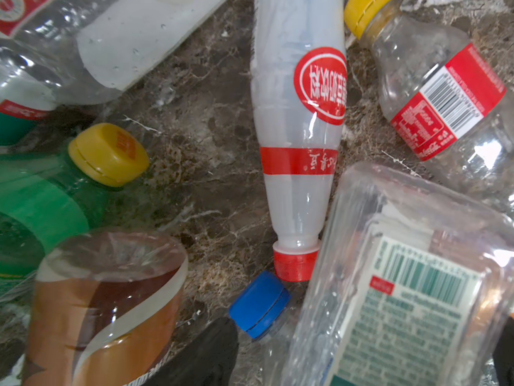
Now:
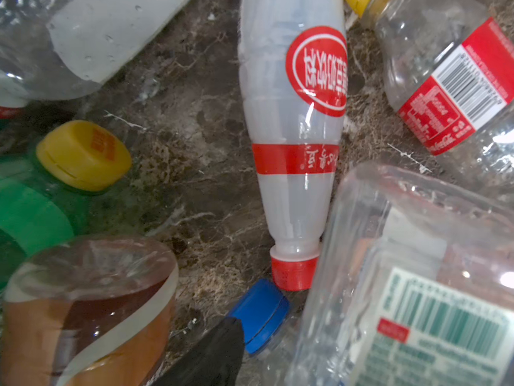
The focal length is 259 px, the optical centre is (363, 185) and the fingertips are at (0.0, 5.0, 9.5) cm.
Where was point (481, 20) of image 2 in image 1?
[462, 45]
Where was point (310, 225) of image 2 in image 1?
[311, 222]
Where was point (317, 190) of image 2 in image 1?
[318, 190]
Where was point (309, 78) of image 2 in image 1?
[314, 91]
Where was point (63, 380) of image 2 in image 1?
[85, 354]
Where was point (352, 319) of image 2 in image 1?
[351, 278]
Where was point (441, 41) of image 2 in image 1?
[429, 61]
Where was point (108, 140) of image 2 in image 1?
[130, 141]
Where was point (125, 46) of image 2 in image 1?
[148, 59]
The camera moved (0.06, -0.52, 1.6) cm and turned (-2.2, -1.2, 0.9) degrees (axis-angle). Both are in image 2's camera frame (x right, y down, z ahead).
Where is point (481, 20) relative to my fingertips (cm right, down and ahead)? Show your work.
Same point in image 1: (462, 45)
Lens distortion: small
Without the rotation = (462, 45) rotated by (2.2, 1.2, -0.9) degrees = (468, 29)
Shift in x = 468 - 481 = -13 px
Pixels from centre = 468 - 363 = 105 px
Depth = (focal length * move right - pixels from centre * move ahead) / shift = (259 * 0.06 - 105 * 1.6) / (-13) = (15.54 - 168) / (-13) = -152.46 / (-13) = 11.7 cm
Right of the camera ~ 5.3 cm
Down from the camera ~ -7.0 cm
Offset = (right, down, depth) - fingertips = (5.3, -7.0, 11.7) - (0.0, 5.0, 9.5) = (5.3, -12.0, 2.2) cm
Between the fingers? no
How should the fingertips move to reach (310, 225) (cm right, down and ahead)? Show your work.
Same point in image 1: (311, 222)
Lens distortion: small
Without the rotation = (311, 222) rotated by (2.2, 1.2, -0.9) degrees = (317, 213)
Shift in y = 213 - 225 = -12 px
Pixels from centre = 213 - 185 = 28 px
Depth = (focal length * move down - pixels from centre * move ahead) / shift = (259 * (-0.52) - 28 * 1.6) / (-12) = (-134.68 - 44.8) / (-12) = -179.48 / (-12) = 15.0 cm
Right of the camera = (x - centre x) * depth / focal length = (310 - 363) * 15.0 / 259 = -3.1 cm
Down from the camera = (y - centre y) * depth / focal length = (225 - 185) * 15.0 / 259 = 2.3 cm
Offset = (right, down, depth) - fingertips = (-3.1, 2.3, 15.0) - (0.0, 5.0, 9.5) = (-3.1, -2.7, 5.5) cm
Between the fingers? no
